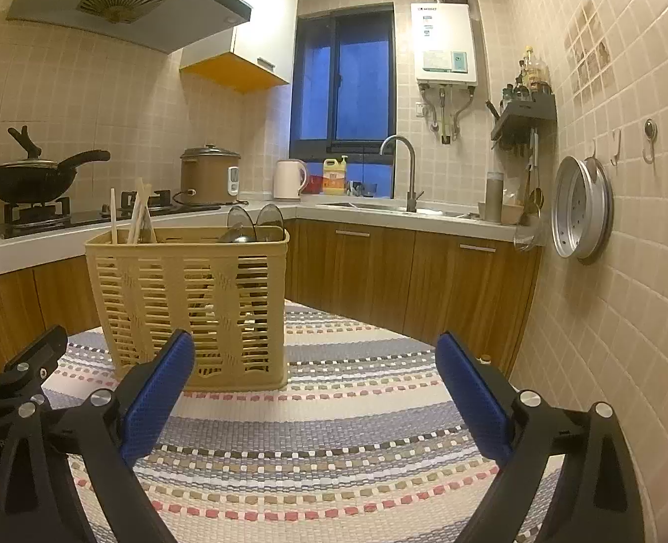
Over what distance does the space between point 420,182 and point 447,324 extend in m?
0.849

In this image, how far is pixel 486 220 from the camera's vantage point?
1.075 metres

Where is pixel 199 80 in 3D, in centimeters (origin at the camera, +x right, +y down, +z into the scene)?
(-70.6, -101.1, 127.1)

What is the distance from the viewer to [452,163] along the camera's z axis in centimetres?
153.1

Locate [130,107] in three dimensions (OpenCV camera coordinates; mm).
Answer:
(-872, -699, 956)

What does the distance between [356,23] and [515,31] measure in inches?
41.88

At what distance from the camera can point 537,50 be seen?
0.779 meters

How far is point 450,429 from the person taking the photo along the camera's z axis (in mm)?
229

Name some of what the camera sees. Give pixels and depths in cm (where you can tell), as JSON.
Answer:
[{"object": "sink tap", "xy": [412, 178], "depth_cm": 147.4}, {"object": "round metal tray", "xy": [581, 215]}]

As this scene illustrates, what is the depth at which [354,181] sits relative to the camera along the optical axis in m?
1.809

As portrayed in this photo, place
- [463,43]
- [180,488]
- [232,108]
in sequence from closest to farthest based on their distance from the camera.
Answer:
[180,488], [463,43], [232,108]

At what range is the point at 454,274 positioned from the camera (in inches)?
43.59

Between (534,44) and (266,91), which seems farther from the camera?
(266,91)

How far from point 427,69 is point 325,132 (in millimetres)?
789

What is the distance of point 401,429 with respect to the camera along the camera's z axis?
23.4cm

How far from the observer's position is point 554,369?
2.209 ft

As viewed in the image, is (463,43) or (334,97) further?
(334,97)

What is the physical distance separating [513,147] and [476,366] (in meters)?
1.505
